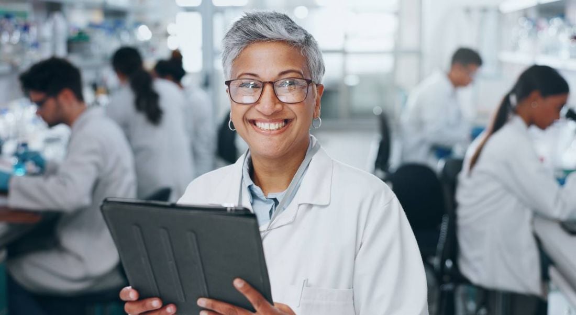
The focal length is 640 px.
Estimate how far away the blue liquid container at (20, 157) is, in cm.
277.9
